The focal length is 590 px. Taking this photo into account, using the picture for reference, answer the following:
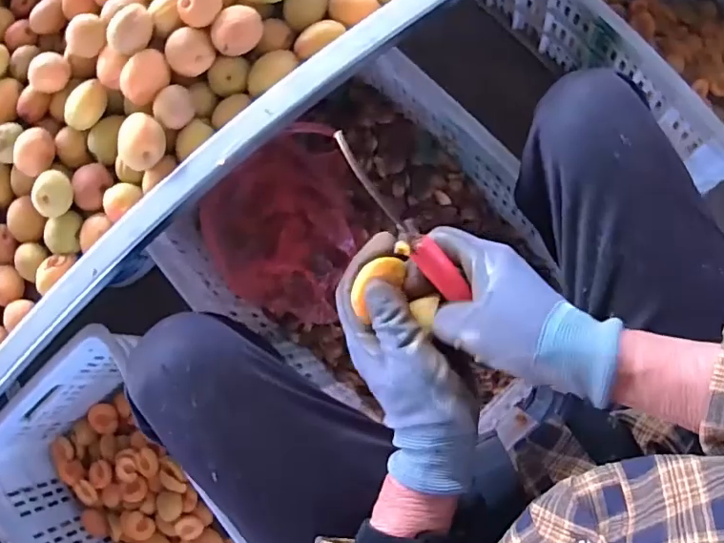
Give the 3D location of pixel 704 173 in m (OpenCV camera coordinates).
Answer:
(0.454, -0.133, 0.679)

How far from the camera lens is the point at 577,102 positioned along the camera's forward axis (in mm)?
392

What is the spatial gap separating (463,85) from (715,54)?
16.29 inches

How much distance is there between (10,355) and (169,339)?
181 millimetres

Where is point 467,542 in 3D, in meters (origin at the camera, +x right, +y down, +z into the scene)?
(0.069, 0.188, 0.370)

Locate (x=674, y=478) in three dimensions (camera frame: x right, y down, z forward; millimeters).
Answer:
(159, 109, 260)

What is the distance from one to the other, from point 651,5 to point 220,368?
849mm

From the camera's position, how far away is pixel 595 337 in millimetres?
305

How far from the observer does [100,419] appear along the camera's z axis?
82.9cm

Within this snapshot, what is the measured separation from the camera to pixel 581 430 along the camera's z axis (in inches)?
15.32

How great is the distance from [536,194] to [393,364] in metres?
0.204

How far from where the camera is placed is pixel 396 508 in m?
0.349

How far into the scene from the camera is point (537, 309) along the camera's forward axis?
1.038ft

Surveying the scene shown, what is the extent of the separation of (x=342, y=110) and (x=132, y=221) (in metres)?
0.402

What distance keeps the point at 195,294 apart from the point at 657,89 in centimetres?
59.7

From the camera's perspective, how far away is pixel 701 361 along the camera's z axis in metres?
0.285

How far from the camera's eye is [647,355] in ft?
0.970

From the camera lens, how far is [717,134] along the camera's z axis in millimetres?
552
